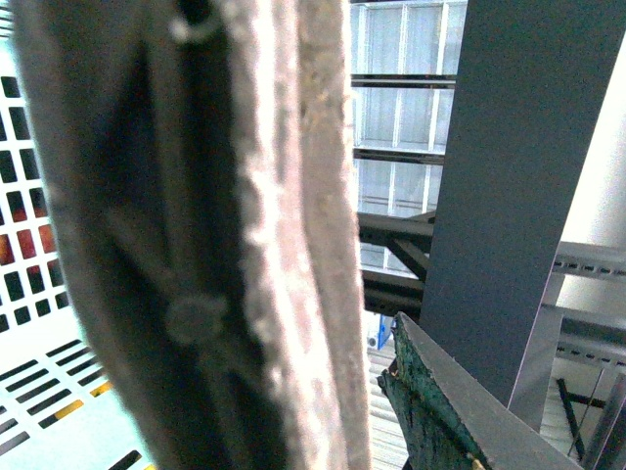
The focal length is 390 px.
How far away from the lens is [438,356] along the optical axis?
3.17 inches

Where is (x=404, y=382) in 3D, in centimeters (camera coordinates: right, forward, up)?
(2.1, 8.8, -3.2)

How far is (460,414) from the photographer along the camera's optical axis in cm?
6.6

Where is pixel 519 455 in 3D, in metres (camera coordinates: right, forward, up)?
(0.031, 0.058, -0.032)

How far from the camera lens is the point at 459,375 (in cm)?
7.5

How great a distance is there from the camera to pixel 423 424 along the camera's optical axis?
0.262 feet

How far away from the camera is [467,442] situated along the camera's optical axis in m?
0.064

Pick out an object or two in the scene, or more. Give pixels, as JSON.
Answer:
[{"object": "slotted teal wall", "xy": [49, 393]}]

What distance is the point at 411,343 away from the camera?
8.4cm

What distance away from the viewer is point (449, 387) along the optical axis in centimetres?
7.2

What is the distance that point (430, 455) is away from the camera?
0.077m
